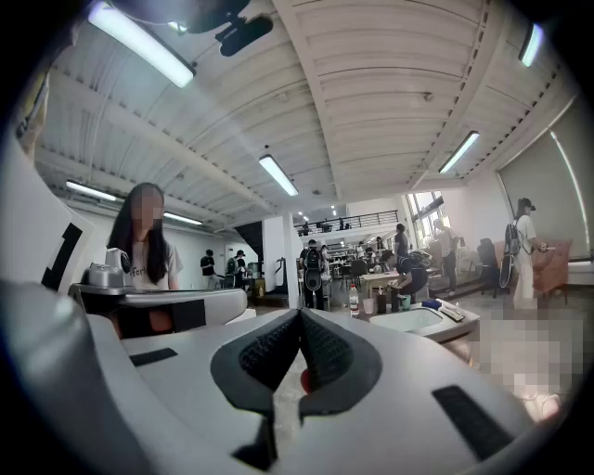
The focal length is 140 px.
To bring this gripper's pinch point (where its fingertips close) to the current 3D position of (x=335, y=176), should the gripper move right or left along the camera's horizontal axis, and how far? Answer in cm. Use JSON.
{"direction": "right", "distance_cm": 71.8}

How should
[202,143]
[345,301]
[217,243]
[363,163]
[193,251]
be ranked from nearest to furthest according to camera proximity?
1. [202,143]
2. [363,163]
3. [345,301]
4. [193,251]
5. [217,243]

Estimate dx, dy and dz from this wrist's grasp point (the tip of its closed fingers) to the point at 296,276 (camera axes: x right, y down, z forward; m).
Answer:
(-0.107, 0.988, 3.692)

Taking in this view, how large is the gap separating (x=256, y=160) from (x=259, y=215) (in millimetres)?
2319

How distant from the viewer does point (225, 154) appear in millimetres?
1944

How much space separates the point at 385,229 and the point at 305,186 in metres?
3.05

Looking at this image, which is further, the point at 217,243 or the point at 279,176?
the point at 217,243

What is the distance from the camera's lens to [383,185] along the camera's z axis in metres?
3.29

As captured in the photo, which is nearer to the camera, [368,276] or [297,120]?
[297,120]

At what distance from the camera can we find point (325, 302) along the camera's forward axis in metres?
3.39

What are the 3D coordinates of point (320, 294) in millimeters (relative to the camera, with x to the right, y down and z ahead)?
(465, 1309, 3120)

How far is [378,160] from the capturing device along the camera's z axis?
7.744ft

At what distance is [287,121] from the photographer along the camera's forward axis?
1516 millimetres

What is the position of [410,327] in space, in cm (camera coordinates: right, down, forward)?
(74.3, 60.6, 70.5)

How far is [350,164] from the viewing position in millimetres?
2493

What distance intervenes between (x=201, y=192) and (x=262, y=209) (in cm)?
177.3

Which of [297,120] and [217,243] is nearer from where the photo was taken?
[297,120]

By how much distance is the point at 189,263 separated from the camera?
3979 millimetres

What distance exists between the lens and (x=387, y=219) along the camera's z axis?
14.389ft

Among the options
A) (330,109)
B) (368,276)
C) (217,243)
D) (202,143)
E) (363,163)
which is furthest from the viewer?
(217,243)

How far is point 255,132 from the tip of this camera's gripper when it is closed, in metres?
2.25

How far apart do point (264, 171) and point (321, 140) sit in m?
1.22

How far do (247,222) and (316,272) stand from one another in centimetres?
294.7

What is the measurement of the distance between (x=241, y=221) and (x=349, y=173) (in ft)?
11.80

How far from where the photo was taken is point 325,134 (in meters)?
1.68

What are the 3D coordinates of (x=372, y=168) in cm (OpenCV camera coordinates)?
(152.0, -148.3, 259.8)

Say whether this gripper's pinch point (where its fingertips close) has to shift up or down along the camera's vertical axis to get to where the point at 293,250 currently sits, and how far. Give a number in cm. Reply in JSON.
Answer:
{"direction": "down", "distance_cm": 28.4}
